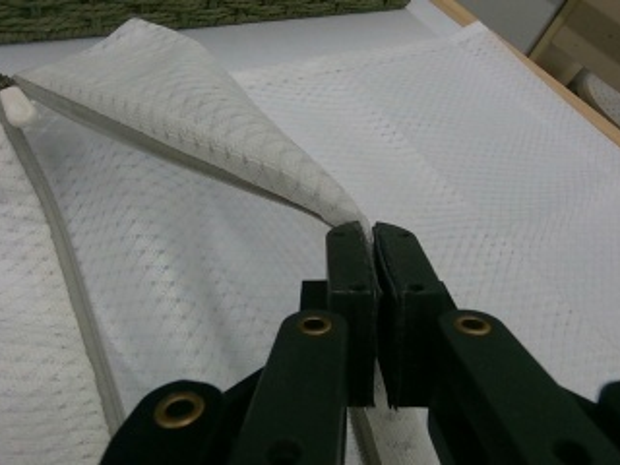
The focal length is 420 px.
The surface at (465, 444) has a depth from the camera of six centimetres.
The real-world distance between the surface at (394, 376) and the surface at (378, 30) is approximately thirty-five centimetres.
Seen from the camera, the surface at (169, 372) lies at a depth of fifteen centimetres.
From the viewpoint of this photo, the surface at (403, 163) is twenty-six centimetres away.
